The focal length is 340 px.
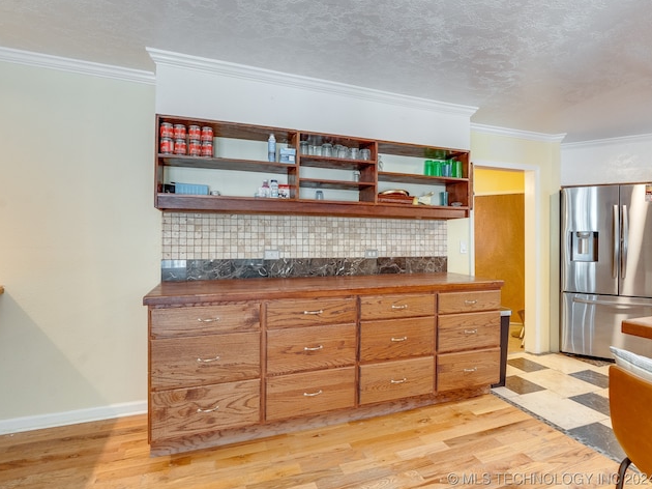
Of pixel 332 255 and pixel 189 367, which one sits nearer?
pixel 189 367

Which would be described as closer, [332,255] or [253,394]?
[253,394]

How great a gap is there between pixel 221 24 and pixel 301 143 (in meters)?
0.90

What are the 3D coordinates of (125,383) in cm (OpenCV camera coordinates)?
(-144, 100, 243)

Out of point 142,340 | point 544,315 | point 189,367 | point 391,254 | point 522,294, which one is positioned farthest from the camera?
point 522,294

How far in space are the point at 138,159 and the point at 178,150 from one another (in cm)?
44

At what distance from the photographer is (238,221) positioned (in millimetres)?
2612

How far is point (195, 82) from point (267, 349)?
74.6 inches

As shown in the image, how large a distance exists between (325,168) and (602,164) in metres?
3.58

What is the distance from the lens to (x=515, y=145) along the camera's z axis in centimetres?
369

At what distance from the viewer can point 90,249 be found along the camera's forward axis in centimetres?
237

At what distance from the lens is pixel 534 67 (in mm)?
2326

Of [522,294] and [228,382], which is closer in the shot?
[228,382]

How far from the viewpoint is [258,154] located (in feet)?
8.55

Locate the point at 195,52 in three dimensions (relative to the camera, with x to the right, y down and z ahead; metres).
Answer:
(-0.87, -1.27, 2.23)

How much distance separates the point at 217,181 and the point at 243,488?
6.36 ft

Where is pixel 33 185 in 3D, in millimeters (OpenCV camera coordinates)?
(-1960, -392, 2260)

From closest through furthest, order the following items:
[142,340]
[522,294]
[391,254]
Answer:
[142,340] < [391,254] < [522,294]

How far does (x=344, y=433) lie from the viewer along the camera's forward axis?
7.18 ft

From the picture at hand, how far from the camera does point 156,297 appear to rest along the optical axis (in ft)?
6.06

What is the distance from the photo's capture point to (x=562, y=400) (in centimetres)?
265

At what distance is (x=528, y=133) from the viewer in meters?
3.68

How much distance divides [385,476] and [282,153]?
2.11 metres
